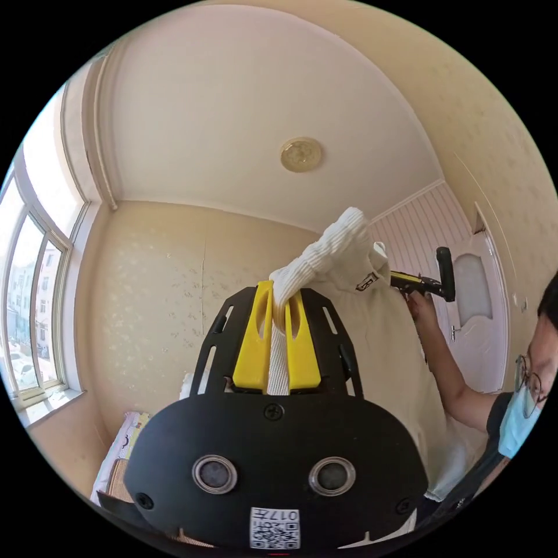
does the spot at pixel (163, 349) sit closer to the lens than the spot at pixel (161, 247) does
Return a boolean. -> true
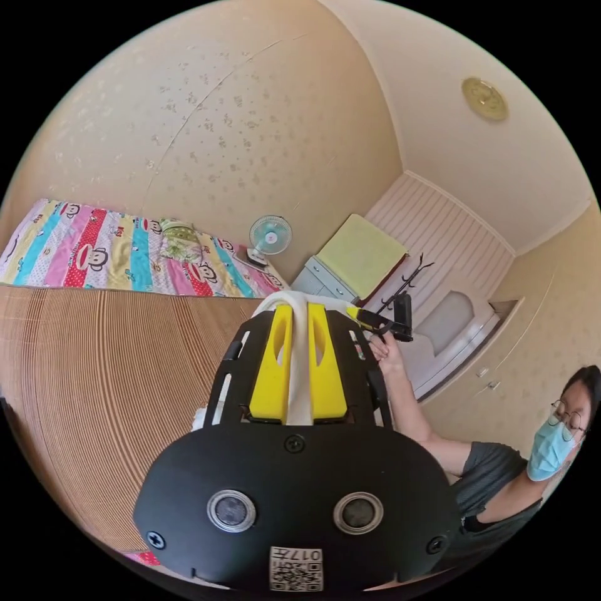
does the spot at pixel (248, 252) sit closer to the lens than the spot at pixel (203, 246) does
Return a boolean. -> false
